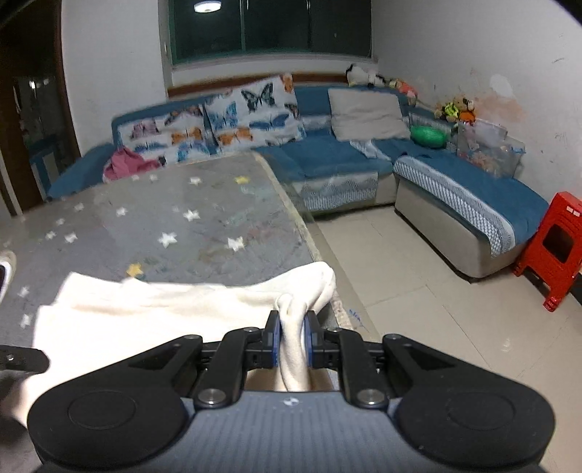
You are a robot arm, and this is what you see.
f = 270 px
Is the camera more than 0.9 meters away from the spot at pixel 401,275? (Y/N)
=> Y
What's the additional depth of the spot at pixel 329,148 compared with the spot at pixel 104,274? A rough figure will do. Answer in a sentence.
=> The depth offset of the spot at pixel 329,148 relative to the spot at pixel 104,274 is 1.3 meters.
What is the distance between the camera and the spot at pixel 123,150? A rough figure will do. Use a full sentence.
=> The distance between the camera and the spot at pixel 123,150 comes out to 1.3 meters.
whether the spot at pixel 479,142 is farther from the viewer than the spot at pixel 340,27
(Y/N)
=> N
